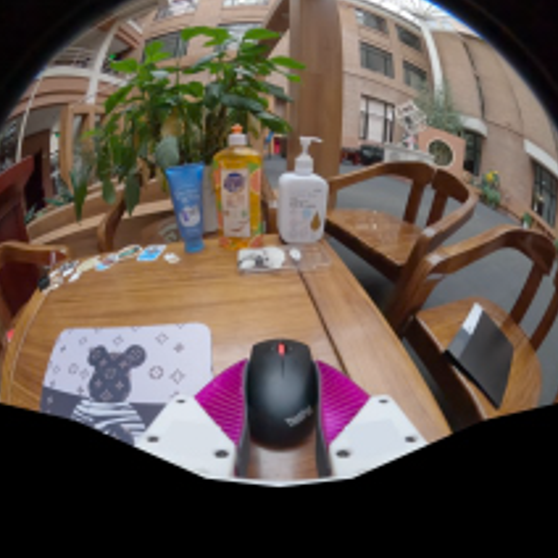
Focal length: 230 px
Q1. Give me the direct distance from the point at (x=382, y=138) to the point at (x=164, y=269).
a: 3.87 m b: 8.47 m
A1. b

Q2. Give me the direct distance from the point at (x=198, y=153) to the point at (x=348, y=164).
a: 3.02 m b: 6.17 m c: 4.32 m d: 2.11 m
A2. b

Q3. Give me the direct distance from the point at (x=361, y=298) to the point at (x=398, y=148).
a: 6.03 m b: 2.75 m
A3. a

